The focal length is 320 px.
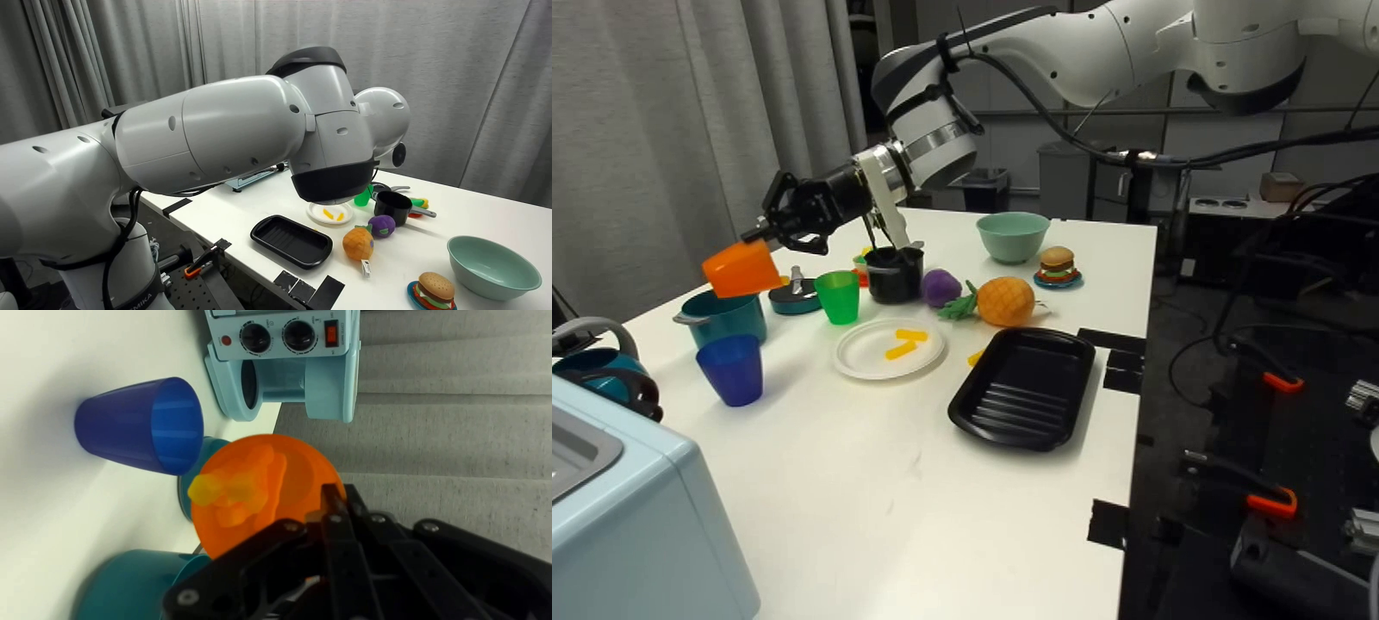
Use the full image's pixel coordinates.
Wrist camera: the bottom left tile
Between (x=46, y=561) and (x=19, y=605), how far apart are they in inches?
1.23

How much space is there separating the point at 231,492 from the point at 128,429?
107 millimetres

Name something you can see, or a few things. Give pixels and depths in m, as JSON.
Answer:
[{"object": "orange cup", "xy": [298, 475], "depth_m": 0.179}]

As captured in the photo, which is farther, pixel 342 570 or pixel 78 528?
pixel 78 528

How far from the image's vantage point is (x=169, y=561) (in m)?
0.274

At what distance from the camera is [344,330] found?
14.68 inches

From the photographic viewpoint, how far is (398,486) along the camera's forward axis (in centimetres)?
95.2

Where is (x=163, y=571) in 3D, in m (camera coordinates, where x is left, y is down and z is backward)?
(0.095, 0.089, -0.265)

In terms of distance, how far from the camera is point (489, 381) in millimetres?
1220

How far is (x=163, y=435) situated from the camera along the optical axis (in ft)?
0.951

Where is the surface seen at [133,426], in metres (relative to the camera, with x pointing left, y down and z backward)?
(0.104, -0.028, -0.227)

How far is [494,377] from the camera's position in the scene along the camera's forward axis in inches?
48.48

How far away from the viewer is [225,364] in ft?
1.442

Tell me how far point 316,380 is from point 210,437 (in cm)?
16.8

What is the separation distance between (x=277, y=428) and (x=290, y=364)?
2.139 feet

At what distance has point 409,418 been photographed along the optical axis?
111.8cm

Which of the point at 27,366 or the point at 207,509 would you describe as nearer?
the point at 207,509

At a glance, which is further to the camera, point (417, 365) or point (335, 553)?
point (417, 365)
